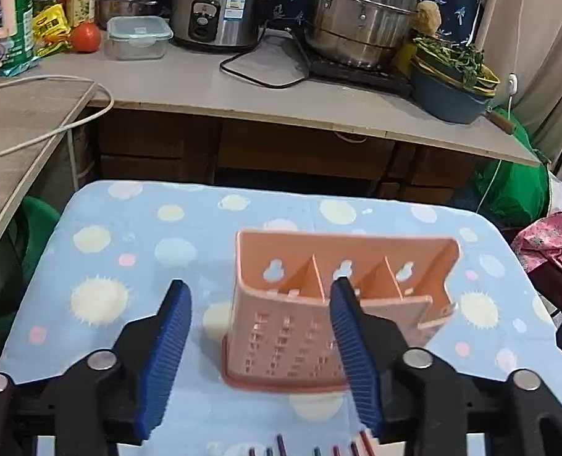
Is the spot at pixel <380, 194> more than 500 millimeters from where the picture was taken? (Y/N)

Y

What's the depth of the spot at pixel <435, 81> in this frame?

800 millimeters

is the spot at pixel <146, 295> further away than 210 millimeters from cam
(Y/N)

Y

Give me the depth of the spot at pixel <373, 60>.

854 millimeters

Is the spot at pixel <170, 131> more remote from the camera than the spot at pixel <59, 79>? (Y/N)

Y

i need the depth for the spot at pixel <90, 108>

606 millimeters

